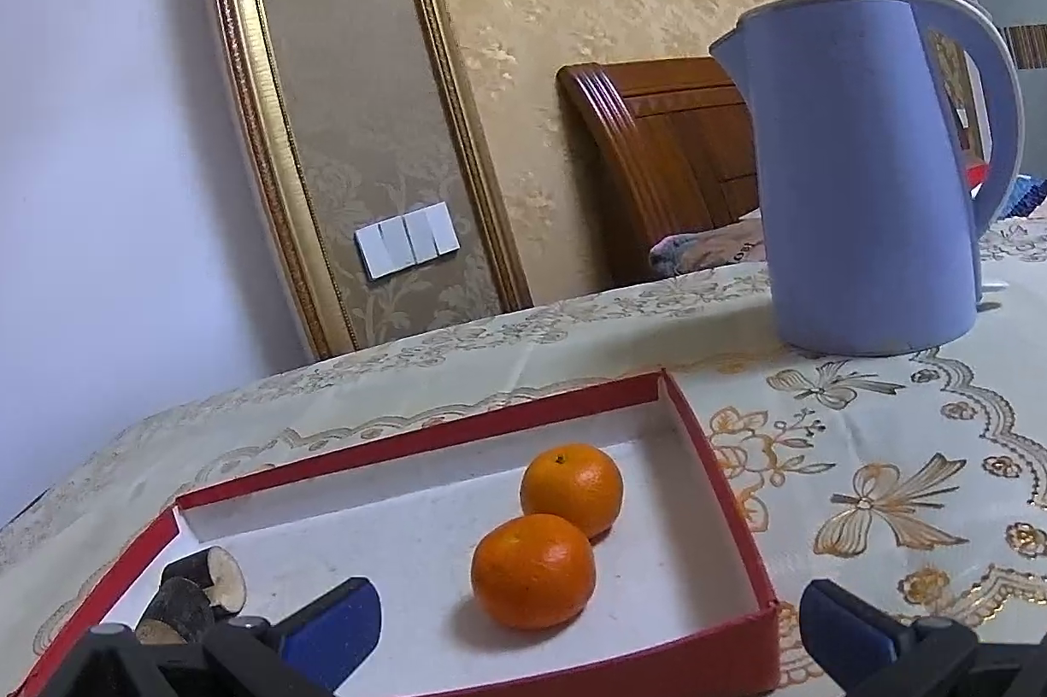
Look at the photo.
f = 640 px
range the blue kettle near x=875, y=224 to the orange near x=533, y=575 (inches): 11.3
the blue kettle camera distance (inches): 13.4
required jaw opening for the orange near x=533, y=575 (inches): 1.7
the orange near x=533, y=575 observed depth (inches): 8.2
